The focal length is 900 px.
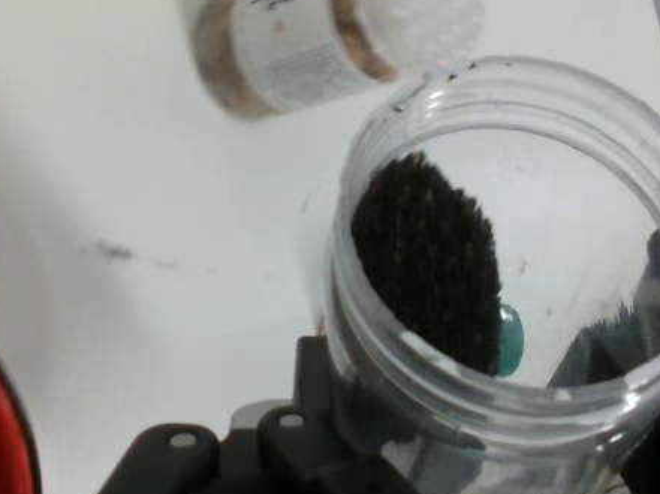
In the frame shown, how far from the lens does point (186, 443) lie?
13.8 cm

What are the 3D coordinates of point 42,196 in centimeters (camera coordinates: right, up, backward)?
(-11.6, 2.0, -36.6)

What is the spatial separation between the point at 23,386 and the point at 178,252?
0.307ft

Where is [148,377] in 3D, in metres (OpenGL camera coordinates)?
(-0.079, -0.058, -0.394)

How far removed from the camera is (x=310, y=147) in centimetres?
47.7

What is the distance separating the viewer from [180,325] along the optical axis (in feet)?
1.340

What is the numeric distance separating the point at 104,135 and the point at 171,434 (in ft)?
0.883

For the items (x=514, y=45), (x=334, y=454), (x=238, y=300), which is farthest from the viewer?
(x=514, y=45)

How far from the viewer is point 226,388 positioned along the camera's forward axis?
0.424 metres

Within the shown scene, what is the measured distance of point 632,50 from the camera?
29.89 inches

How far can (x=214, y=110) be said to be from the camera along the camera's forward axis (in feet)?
1.421

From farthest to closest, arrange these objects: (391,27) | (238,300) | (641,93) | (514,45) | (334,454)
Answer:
(641,93), (514,45), (238,300), (391,27), (334,454)

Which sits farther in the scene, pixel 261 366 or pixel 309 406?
pixel 261 366

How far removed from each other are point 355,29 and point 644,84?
485 mm

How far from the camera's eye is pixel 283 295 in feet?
1.492

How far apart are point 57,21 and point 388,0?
13.7cm

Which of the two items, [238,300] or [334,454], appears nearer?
[334,454]

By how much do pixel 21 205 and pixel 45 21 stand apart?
7.7cm

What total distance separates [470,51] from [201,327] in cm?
17.1

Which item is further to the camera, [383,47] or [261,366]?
[261,366]

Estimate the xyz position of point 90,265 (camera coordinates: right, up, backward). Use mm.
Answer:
(-100, -8, -378)

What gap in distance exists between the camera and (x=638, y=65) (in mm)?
766

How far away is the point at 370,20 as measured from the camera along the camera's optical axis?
355 millimetres
